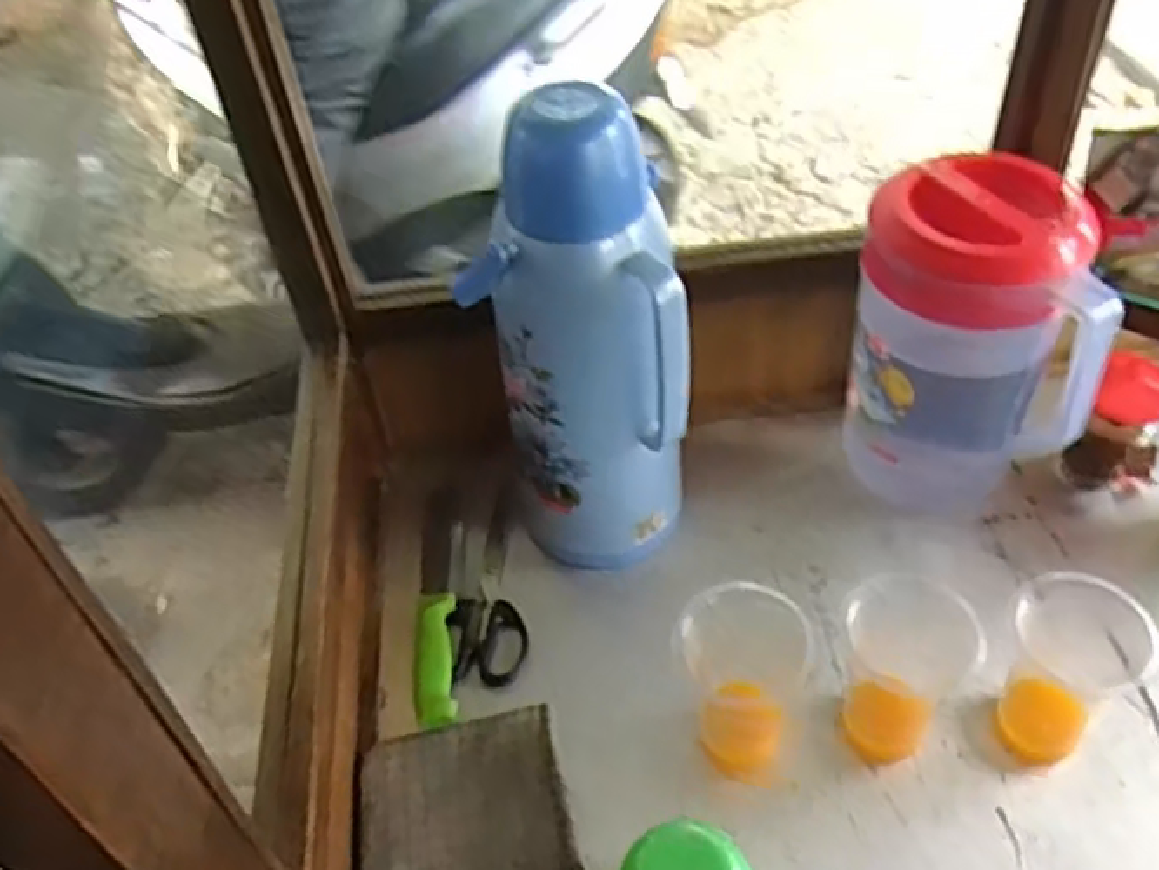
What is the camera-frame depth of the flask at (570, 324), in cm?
74.4
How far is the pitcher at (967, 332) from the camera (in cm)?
81.0
